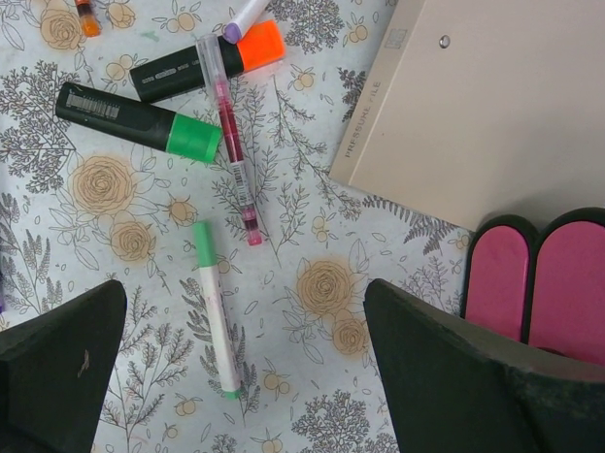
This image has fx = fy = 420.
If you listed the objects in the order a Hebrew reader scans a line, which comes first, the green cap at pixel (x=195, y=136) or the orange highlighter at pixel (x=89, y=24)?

the green cap

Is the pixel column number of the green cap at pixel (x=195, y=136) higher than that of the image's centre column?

no

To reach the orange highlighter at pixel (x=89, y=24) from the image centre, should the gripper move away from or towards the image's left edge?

towards

